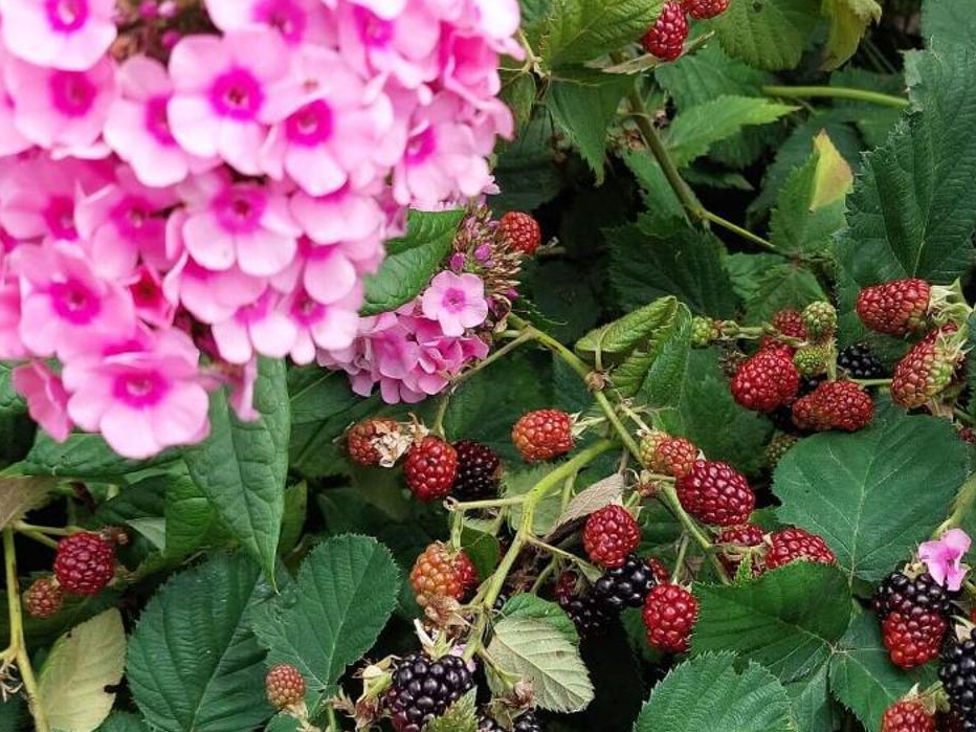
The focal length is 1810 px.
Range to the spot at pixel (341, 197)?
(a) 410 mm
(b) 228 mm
b
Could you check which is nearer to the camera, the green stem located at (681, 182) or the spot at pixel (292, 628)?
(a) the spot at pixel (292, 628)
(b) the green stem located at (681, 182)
a
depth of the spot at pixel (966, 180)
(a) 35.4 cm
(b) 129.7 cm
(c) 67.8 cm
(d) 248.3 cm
a
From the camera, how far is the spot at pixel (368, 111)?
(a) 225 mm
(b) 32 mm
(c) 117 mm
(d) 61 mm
a
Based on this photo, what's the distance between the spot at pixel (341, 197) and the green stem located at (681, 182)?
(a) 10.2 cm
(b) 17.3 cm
b
